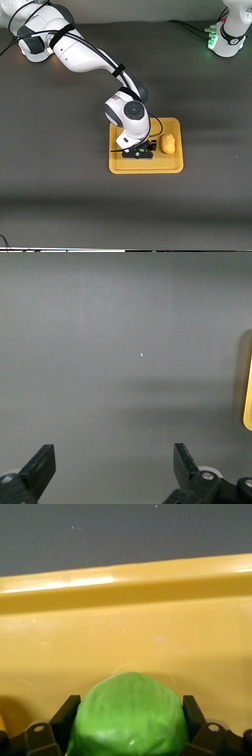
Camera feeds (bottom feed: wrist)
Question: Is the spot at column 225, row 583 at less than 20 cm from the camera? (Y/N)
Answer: Y

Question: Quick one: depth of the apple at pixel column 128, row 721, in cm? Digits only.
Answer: 11.2

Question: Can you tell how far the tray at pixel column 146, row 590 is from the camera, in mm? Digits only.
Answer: 156

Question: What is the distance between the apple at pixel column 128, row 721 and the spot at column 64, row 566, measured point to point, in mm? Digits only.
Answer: 134

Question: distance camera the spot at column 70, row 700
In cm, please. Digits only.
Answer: 14.9

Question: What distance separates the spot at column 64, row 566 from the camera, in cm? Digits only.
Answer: 18.3

